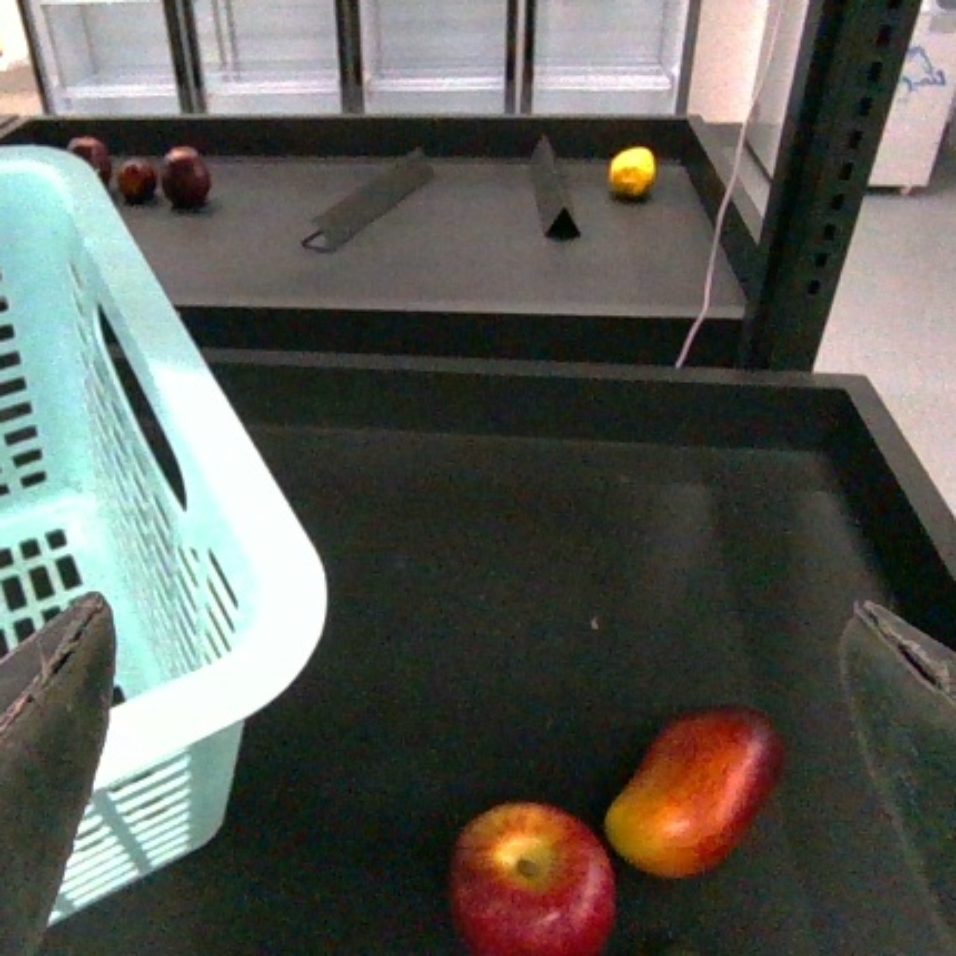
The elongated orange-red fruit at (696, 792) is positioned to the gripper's right.
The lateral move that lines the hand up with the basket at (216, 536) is six centimetres left.
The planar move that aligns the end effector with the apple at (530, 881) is five centimetres right and thirty-two centimetres down.
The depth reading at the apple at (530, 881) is forty-one centimetres.
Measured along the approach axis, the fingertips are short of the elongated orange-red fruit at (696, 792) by twenty-three centimetres.
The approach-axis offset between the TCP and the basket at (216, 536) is thirteen centimetres.
